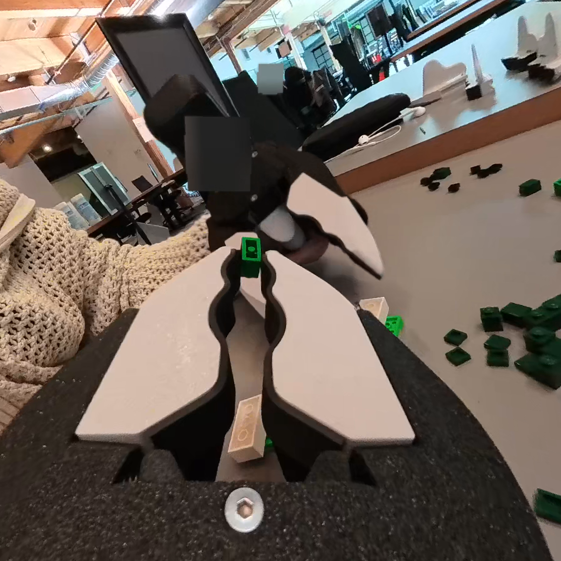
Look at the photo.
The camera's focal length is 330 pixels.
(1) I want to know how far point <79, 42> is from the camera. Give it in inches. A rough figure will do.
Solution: 171 inches.
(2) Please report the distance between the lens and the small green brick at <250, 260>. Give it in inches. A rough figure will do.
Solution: 5 inches.
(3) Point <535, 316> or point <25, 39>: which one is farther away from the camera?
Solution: Point <25, 39>.
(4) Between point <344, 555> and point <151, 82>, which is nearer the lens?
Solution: Point <344, 555>.
